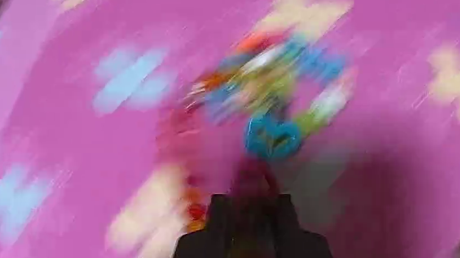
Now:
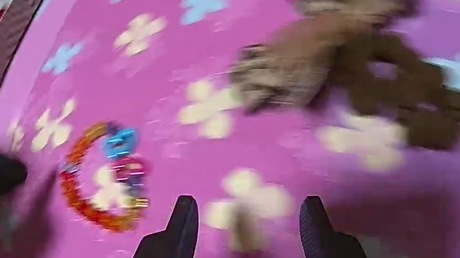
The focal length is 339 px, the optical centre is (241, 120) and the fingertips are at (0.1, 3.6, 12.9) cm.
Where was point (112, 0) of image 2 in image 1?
[100, 99]
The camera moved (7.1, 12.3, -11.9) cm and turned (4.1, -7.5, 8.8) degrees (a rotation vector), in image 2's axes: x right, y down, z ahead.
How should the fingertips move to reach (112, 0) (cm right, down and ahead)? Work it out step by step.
Match in image 1: (100, 99)
Lens distortion: too large to triangulate
Estimated depth ≈ 28.7 cm
Right of the camera ≈ -12.2 cm
Down from the camera ≈ -11.3 cm
Offset = (right, down, depth) - fingertips = (-12.2, -11.3, 28.7) - (0.1, 3.6, 12.9) = (-12.3, -14.9, 15.8) cm
Would closing now pinch that exact spot? no
